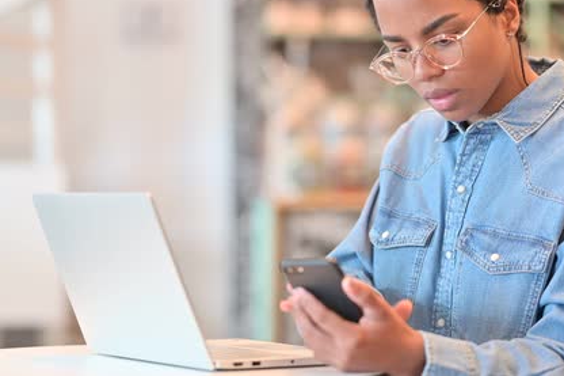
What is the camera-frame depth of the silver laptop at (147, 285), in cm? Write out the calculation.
Opposite edges: (34, 195), (321, 364)
True size across the view ≈ 40.3 cm
Size in pixels = √((321 − 34)² + (364 − 195)²) = 333 px
Focal length ≈ 1230 px
Distance from the camera = focal length × true size ÷ size in pixels = 1230 × 40.3 ÷ 333 = 148.9 cm
